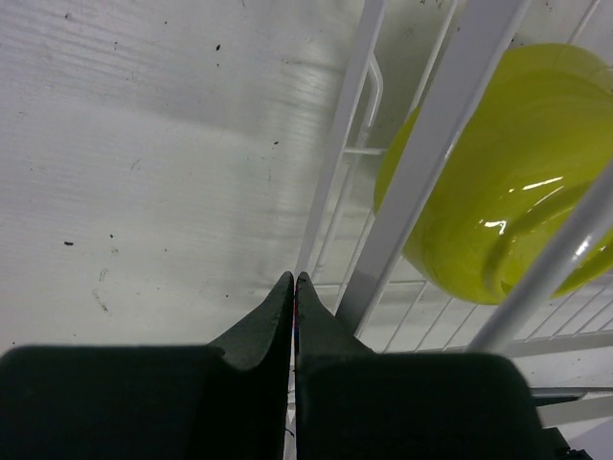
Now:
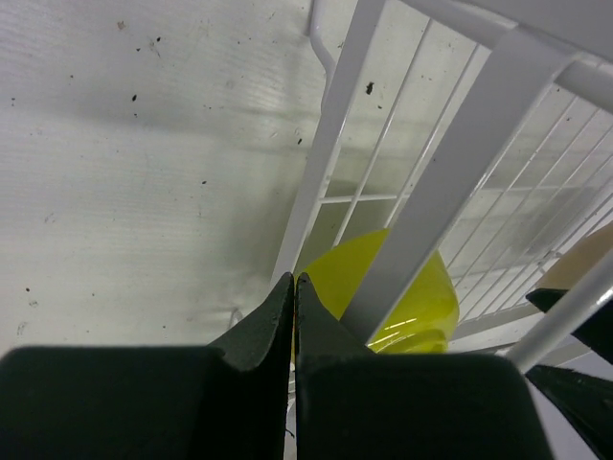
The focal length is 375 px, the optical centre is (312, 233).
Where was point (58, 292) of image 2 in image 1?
[136, 243]
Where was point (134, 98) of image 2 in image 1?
[218, 48]
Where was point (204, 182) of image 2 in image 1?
[276, 143]
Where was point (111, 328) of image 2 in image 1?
[179, 288]
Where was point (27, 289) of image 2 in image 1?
[111, 236]
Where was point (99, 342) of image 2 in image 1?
[167, 301]
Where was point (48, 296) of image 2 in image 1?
[127, 245]
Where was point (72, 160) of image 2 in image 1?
[159, 107]
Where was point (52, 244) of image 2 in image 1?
[135, 192]
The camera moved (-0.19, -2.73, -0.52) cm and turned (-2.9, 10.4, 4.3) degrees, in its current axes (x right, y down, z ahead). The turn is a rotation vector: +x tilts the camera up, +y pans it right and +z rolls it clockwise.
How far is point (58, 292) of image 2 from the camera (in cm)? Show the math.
Match in image 1: (136, 243)
Lens distortion: small
With the camera's turn undone = (136, 243) rotated by (2.9, -10.4, -4.3) degrees = (45, 241)
Shift in y = 241 − 292 = -51 px
Pixels from centre = 241 − 233 = 8 px
Depth = (focal length × move down − pixels from centre × move ahead) / shift = (375 × (-2.73) − 8 × (-0.52)) / (-51) = (-1023.75 − (-4.16)) / (-51) = -1019.59 / (-51) = 20.0 cm
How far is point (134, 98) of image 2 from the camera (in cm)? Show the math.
Match in image 1: (218, 48)
Lens distortion: small
With the camera's turn undone = (218, 48) rotated by (2.9, -10.4, -4.3) degrees = (121, 21)
Shift in y = 21 − 98 = -77 px
Pixels from centre = 21 − 233 = -212 px
Depth = (focal length × move down − pixels from centre × move ahead) / shift = (375 × (-2.73) − (-212) × (-0.52)) / (-77) = (-1023.75 − 110.24) / (-77) = -1133.99 / (-77) = 14.7 cm
